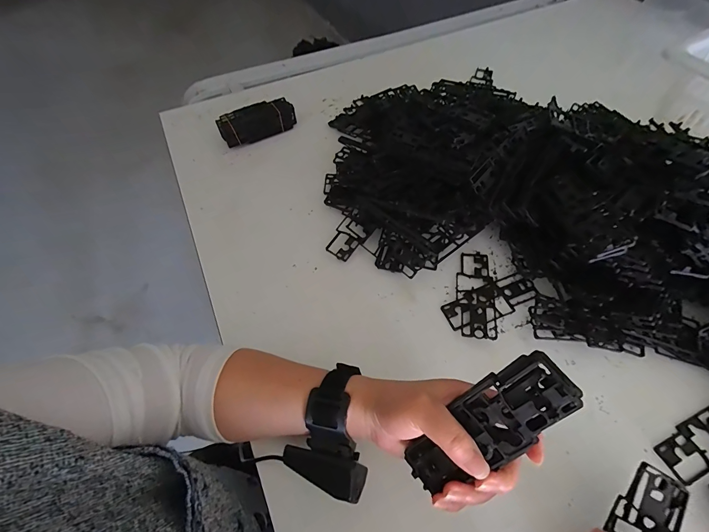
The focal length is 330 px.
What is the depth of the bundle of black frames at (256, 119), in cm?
58.4
